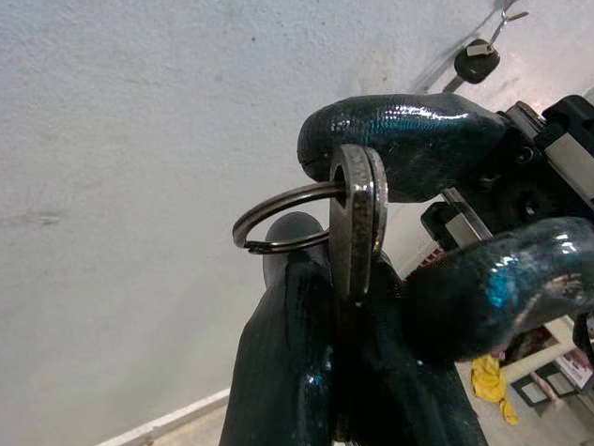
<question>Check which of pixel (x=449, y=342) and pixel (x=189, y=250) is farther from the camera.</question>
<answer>pixel (x=189, y=250)</answer>
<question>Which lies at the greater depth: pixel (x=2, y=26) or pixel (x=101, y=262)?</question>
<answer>pixel (x=101, y=262)</answer>
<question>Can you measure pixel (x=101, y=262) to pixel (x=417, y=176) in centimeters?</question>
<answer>29.0</answer>
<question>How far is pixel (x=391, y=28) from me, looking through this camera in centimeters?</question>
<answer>30.9</answer>
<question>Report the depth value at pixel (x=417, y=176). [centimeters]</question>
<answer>10.3</answer>
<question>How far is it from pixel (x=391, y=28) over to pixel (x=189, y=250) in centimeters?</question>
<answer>26.6</answer>
